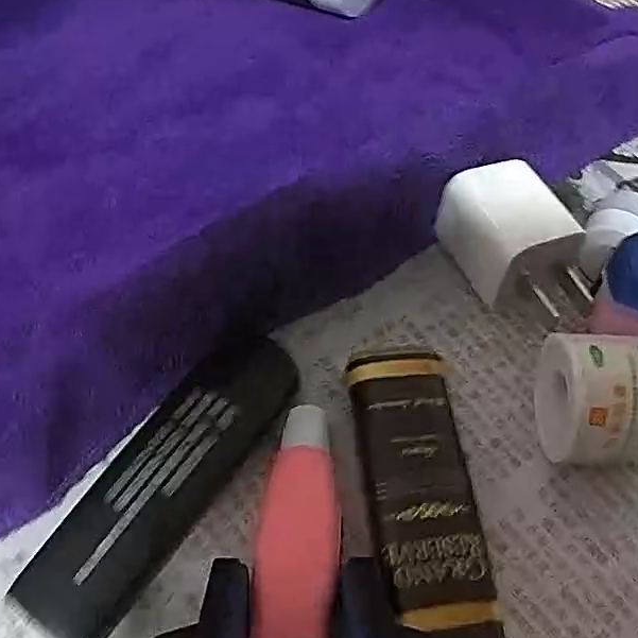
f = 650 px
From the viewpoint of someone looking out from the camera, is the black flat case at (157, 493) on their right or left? left
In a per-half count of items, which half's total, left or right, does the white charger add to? right
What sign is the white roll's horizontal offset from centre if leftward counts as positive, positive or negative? negative
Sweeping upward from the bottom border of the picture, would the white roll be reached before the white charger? yes
